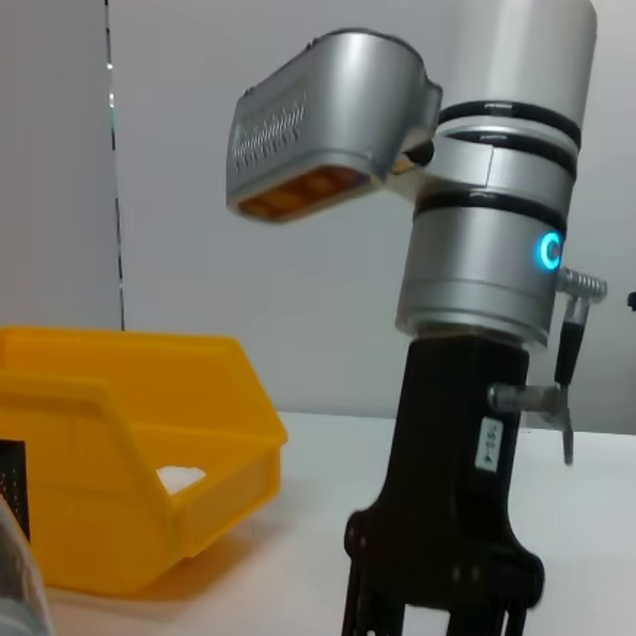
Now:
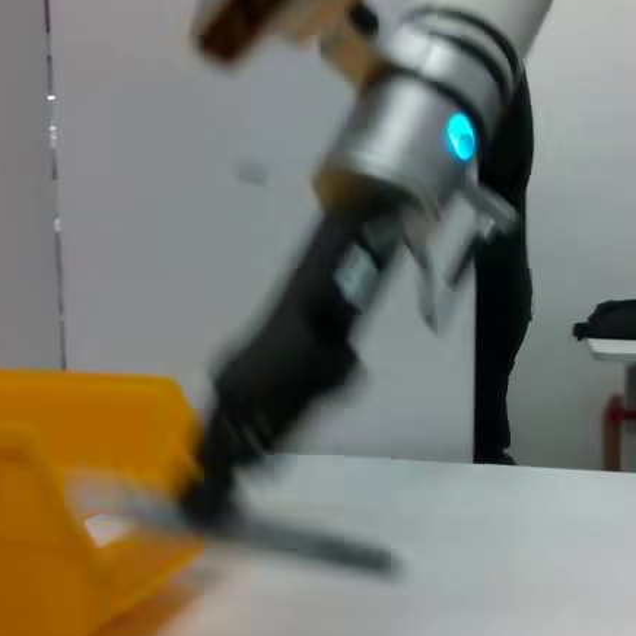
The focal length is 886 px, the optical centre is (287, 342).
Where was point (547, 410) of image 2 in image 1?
[600, 380]
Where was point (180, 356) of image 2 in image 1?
[236, 320]
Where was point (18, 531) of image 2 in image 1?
[93, 479]
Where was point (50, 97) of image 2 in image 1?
[109, 66]
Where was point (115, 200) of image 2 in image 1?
[174, 165]
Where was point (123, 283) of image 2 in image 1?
[181, 248]
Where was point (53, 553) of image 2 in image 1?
[126, 500]
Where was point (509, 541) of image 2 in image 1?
[565, 502]
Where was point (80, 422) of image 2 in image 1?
[147, 379]
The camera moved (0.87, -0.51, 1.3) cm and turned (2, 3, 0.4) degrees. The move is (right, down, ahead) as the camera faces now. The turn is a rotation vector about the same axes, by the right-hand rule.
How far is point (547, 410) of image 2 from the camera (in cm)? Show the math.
Same point in image 1: (600, 380)
Lens distortion: small
Corrected for the turn = (600, 380) rotated by (-2, -3, -0.4) degrees = (550, 408)
Parallax in x = 550 - 547 = 3 px, too small to triangulate
Depth by eye: about 271.9 cm
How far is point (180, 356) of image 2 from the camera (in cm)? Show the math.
Same point in image 1: (236, 320)
Lens distortion: small
Corrected for the turn = (236, 320) rotated by (-2, -3, -0.4) degrees = (189, 351)
Parallax in x = 189 - 180 = 9 px, too small to triangulate
Depth by eye: about 87.6 cm
